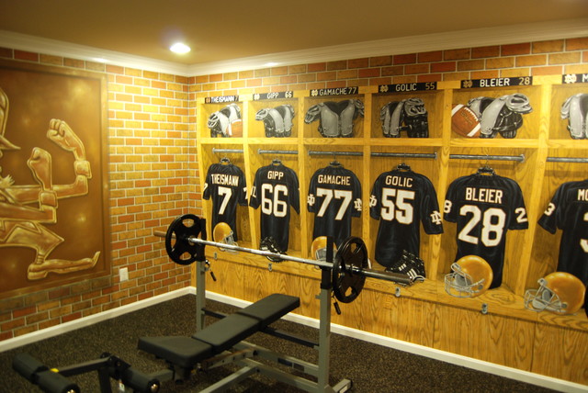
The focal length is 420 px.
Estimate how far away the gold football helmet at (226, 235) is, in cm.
467.8
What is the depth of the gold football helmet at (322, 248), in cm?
401.6
